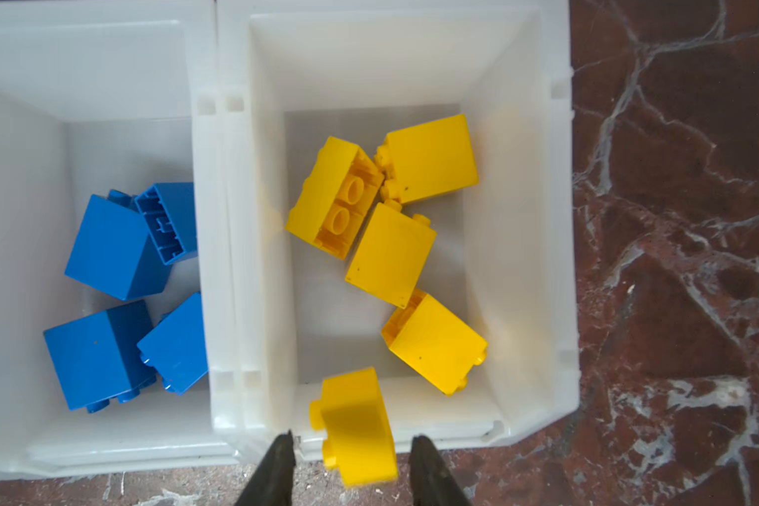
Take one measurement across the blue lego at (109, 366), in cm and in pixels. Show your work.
Actual size ~ 4.3 cm
Opposite edges: (92, 315), (122, 402)
Apparent size = sqrt((122 - 92)**2 + (402 - 315)**2) = 92 px
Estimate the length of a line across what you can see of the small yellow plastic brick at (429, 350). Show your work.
Actual size ~ 3.2 cm
Opposite edges: (414, 369), (456, 316)
Apparent size = sqrt((456 - 414)**2 + (369 - 316)**2) = 68 px
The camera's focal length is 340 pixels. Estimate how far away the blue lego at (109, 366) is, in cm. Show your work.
Depth = focal length * actual size / apparent size = 340 * 4.3 / 92 = 15.9 cm
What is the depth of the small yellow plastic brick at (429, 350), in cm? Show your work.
Depth = focal length * actual size / apparent size = 340 * 3.2 / 68 = 16.0 cm
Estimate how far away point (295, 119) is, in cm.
18.9
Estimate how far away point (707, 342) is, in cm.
20.2
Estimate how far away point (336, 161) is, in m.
0.16
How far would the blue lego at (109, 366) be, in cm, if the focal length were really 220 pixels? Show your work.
Depth = focal length * actual size / apparent size = 220 * 4.3 / 92 = 10.3 cm
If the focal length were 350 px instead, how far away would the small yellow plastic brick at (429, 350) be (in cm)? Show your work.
Depth = focal length * actual size / apparent size = 350 * 3.2 / 68 = 16.5 cm
